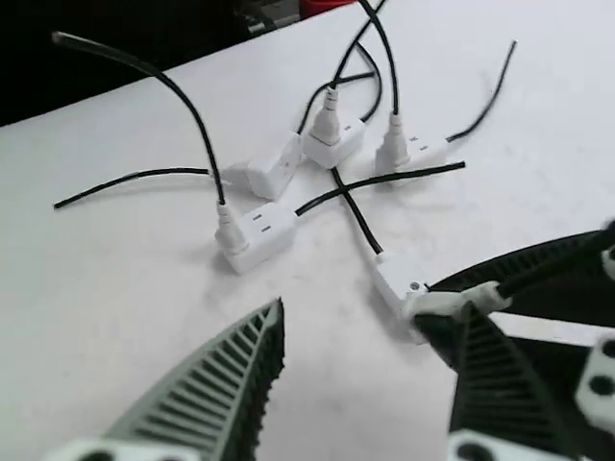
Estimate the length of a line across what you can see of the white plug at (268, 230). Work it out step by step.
True span: about 5.7 cm
Edges: (224, 255), (295, 215)
Span in the image = sqrt((295 - 224)^2 + (255 - 215)^2) = 81 px
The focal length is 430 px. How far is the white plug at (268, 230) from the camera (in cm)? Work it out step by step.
Distance from the camera = focal length * true span / span in the image = 430 * 5.7 / 81 = 30.3 cm
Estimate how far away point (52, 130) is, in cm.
40.2
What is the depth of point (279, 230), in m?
0.291
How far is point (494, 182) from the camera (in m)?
0.320
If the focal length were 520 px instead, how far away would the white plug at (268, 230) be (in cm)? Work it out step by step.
Distance from the camera = focal length * true span / span in the image = 520 * 5.7 / 81 = 36.6 cm
